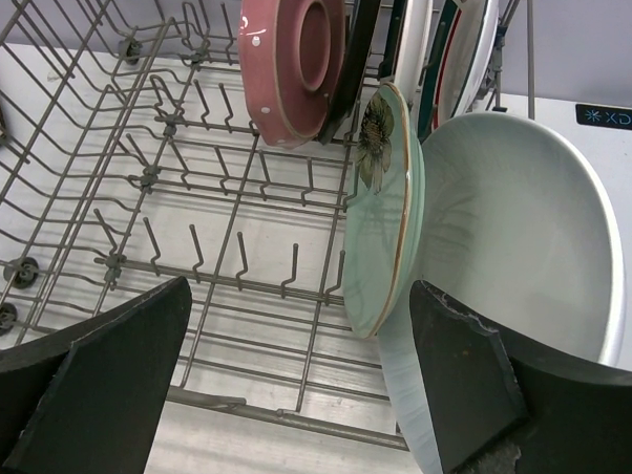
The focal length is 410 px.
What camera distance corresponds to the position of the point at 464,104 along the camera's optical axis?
33.0 centimetres

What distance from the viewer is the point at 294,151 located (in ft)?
1.65

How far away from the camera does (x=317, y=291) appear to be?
0.43m

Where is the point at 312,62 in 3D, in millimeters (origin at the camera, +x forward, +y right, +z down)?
(394, -4, -167)

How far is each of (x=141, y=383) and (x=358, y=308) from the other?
0.838 feet

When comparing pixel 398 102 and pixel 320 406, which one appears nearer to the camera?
pixel 398 102

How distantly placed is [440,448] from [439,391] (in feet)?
0.05

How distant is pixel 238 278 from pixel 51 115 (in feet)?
1.22

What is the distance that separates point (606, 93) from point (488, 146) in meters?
0.40

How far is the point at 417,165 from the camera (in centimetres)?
25.3

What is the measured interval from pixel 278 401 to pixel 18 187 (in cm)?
42.3

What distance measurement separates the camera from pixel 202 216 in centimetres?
47.9

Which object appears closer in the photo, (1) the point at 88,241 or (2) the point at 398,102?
(2) the point at 398,102

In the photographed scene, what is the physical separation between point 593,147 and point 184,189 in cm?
50.1

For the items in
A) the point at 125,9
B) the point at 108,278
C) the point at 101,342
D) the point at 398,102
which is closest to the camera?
the point at 101,342

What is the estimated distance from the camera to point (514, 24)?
46.0 centimetres

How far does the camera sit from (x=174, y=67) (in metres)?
0.56

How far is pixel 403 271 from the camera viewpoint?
251mm

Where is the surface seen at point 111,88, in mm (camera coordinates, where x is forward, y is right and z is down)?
(560, -279, -203)

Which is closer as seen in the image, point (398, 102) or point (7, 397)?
point (7, 397)

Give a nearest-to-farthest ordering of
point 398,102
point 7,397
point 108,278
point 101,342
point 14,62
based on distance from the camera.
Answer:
point 7,397, point 101,342, point 398,102, point 108,278, point 14,62

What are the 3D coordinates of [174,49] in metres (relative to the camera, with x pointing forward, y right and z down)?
(0.566, -0.194, -0.258)

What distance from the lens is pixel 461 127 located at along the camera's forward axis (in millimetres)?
285
